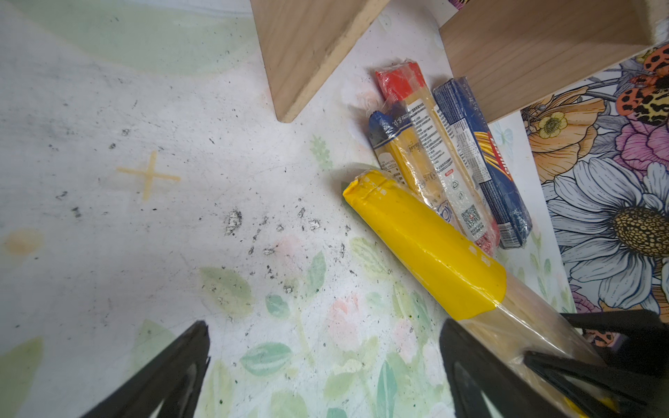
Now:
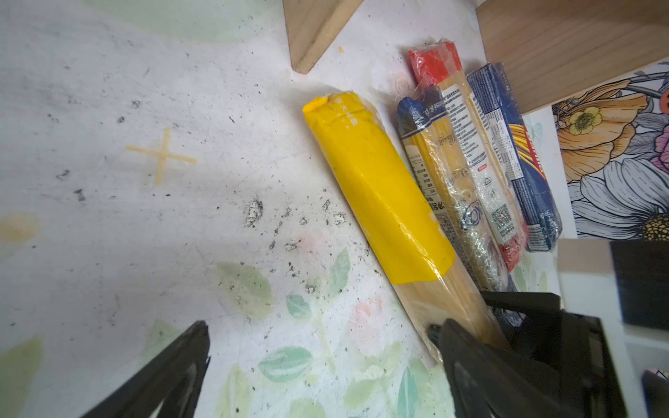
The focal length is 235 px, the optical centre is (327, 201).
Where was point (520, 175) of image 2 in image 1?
[488, 177]
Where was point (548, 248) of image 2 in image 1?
[519, 244]
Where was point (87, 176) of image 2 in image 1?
[83, 196]
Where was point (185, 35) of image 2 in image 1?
[169, 71]
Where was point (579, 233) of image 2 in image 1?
[556, 230]
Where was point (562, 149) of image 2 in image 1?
[534, 152]
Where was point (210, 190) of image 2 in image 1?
[193, 203]
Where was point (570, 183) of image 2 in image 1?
[544, 183]
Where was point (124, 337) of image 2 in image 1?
[115, 335]
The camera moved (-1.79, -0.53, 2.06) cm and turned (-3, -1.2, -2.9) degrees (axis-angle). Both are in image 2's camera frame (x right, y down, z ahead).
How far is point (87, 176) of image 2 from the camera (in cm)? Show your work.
Same point in image 1: (83, 196)
Lens distortion: small
Corrected for the turn = (83, 196) rotated by (3, 1.2, 2.9) degrees = (93, 172)
Parallax in x = 93 − 87 = 6 px, too small to triangulate
Depth ≈ 11.6 cm
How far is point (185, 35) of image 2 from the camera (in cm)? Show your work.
Same point in image 1: (169, 71)
Lens distortion: small, but non-square pixels can throw off triangulation
Depth ≈ 15.1 cm
